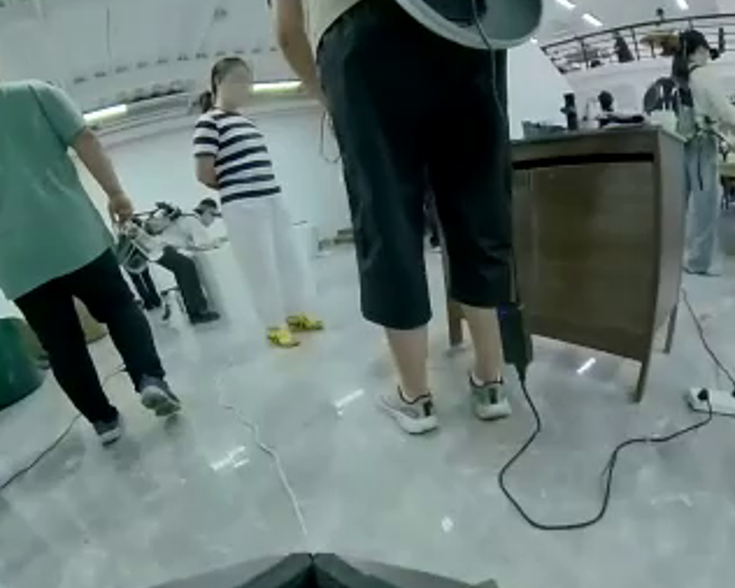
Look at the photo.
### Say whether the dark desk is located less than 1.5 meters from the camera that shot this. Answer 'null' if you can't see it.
yes

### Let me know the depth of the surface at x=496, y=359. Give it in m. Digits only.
0.94

